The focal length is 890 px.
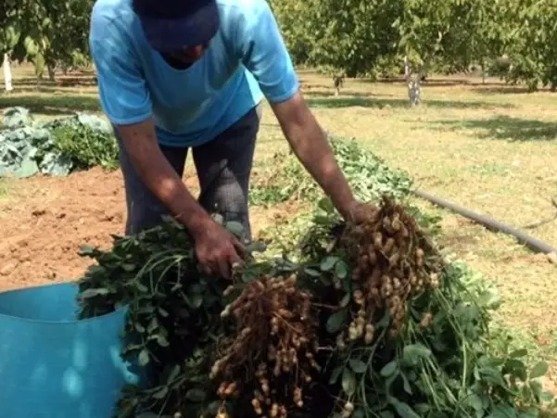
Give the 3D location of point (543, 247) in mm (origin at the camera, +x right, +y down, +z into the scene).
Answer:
(1854, 266, 6101)

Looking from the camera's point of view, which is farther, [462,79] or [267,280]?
[462,79]

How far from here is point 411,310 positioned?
2820 mm

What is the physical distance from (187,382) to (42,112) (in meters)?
19.1

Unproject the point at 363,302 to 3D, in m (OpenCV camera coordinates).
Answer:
(0.26, 0.29, 2.73)

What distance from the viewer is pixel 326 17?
25.5 metres

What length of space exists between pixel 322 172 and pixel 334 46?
22.3 metres

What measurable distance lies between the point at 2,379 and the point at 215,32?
1.36m

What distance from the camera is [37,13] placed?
38.9ft

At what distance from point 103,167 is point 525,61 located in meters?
8.18

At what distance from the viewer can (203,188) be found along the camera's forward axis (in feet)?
12.3

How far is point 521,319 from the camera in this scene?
470 cm

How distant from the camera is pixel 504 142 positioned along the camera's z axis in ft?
45.5

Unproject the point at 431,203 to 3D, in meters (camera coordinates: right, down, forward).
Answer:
(1.43, -0.05, 8.25)

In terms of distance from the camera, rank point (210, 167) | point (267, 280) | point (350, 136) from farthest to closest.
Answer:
point (350, 136) > point (210, 167) > point (267, 280)

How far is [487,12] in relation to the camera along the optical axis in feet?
70.2

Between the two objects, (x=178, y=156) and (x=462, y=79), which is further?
(x=462, y=79)

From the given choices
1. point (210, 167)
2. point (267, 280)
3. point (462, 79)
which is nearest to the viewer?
point (267, 280)

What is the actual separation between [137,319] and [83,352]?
21 centimetres

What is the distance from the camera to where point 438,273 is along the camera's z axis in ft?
9.44

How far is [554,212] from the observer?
25.2ft

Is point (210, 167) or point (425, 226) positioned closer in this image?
point (425, 226)

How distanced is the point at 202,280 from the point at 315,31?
25.7 m
